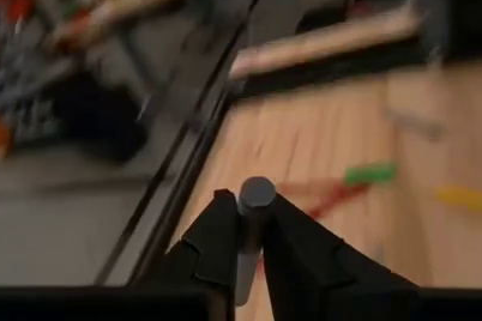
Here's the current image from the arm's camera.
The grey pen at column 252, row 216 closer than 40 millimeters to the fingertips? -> yes
